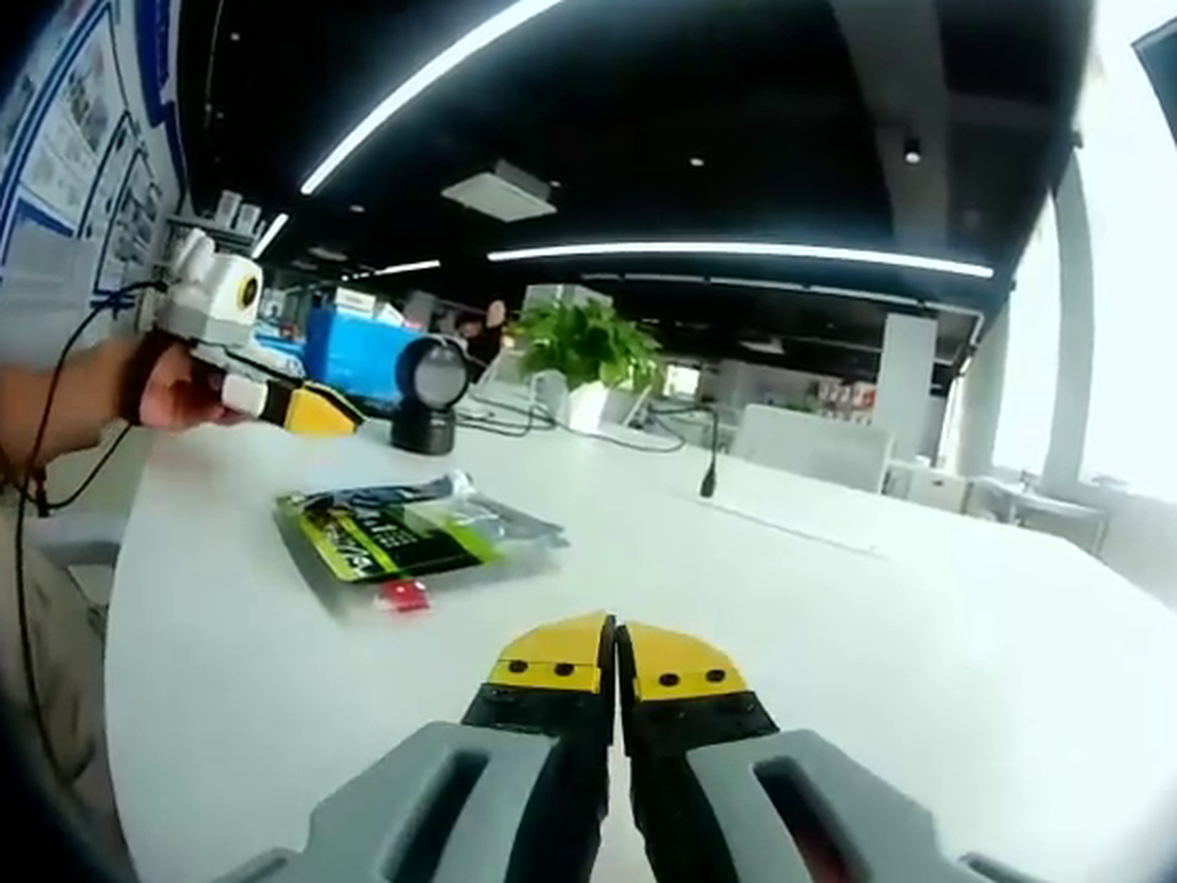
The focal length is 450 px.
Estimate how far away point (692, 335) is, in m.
5.281
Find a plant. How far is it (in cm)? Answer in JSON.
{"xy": [588, 343], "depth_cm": 99.3}
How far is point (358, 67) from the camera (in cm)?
212.5
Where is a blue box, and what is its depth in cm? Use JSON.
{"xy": [350, 350], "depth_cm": 68.9}
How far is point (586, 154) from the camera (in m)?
3.267
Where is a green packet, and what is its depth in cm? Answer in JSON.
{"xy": [375, 535], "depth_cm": 20.2}
